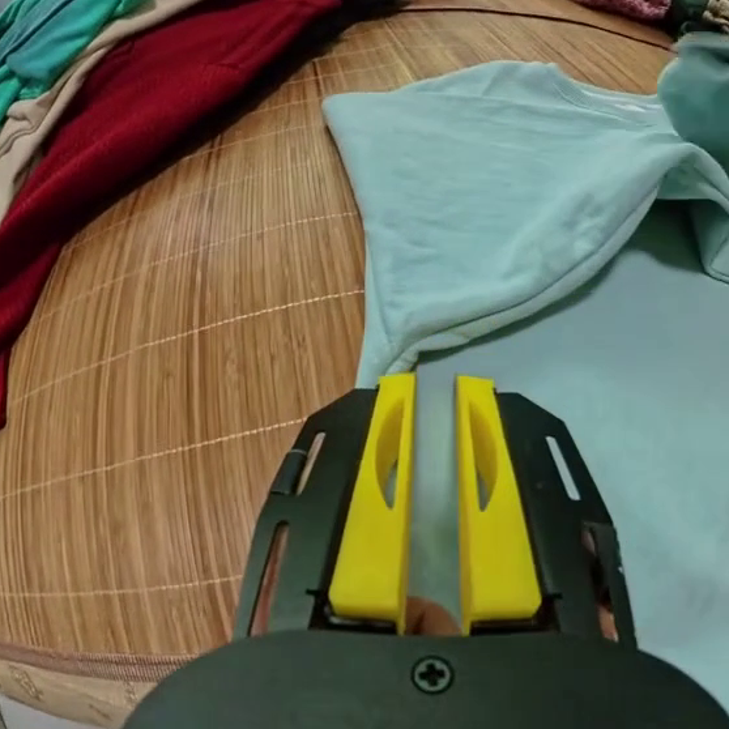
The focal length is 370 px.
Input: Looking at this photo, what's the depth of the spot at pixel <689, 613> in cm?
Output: 13.2 centimeters
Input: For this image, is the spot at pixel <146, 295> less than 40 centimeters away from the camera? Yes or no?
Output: yes
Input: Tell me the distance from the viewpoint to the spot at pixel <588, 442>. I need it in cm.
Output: 18.6 centimeters
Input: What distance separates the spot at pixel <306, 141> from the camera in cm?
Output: 34.8 centimeters
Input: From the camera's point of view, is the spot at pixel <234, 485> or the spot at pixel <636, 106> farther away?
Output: the spot at pixel <636, 106>
